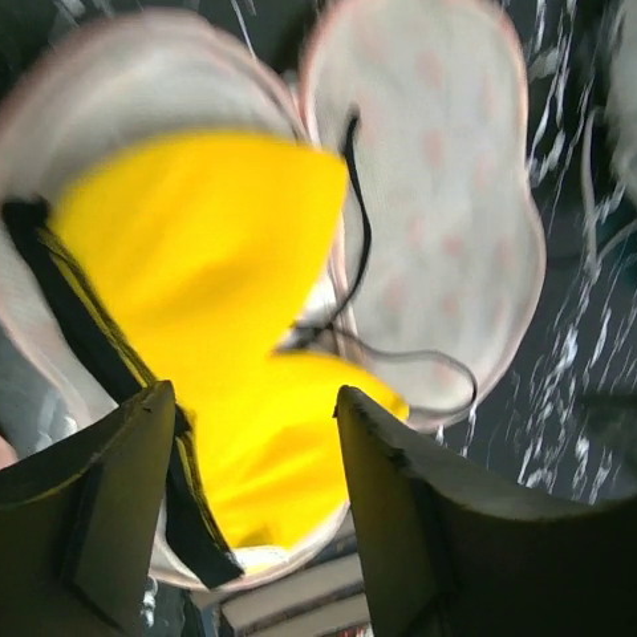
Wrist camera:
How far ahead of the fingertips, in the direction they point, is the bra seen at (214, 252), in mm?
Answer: 100 mm
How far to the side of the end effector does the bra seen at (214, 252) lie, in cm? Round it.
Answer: 2 cm to the left
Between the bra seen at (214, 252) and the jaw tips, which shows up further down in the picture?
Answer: the jaw tips
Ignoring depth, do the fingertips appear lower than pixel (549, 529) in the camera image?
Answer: no
